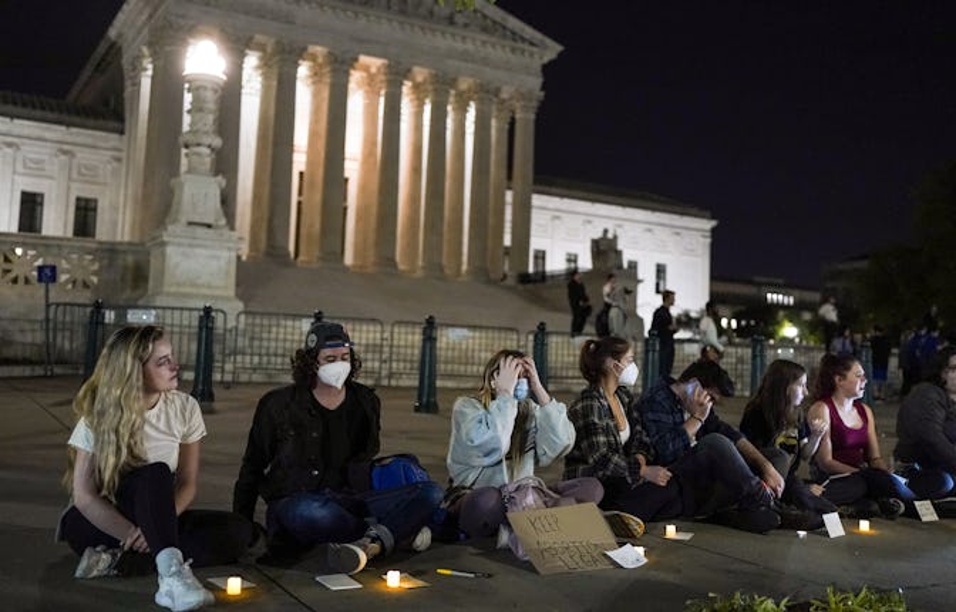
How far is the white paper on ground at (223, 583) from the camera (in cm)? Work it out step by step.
Opposite edges: (210, 583), (256, 583)
Real size ≈ 22.4 cm
Size in the image = 256 - 210 = 46 px
Focal length ≈ 960 px
Depth = focal length × real size / size in the image = 960 × 22.4 / 46 = 467.5 cm
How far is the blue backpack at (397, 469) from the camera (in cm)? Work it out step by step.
Opposite edges: (371, 485), (429, 474)
Real size ≈ 35.1 cm
Size in the image = √((429 - 371)² + (485 - 474)²) = 59 px
Depth = focal length × real size / size in the image = 960 × 35.1 / 59 = 571.1 cm
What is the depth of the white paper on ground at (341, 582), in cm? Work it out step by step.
Opposite edges: (315, 578), (362, 586)
Real size ≈ 24.2 cm
Size in the image = √((362 - 315)² + (586 - 578)²) = 48 px
Depth = focal length × real size / size in the image = 960 × 24.2 / 48 = 484.0 cm
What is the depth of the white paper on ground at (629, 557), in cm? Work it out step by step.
Opposite edges: (606, 555), (646, 555)
Real size ≈ 22.5 cm
Size in the image = 646 - 606 = 40 px
Depth = focal length × real size / size in the image = 960 × 22.5 / 40 = 540.0 cm
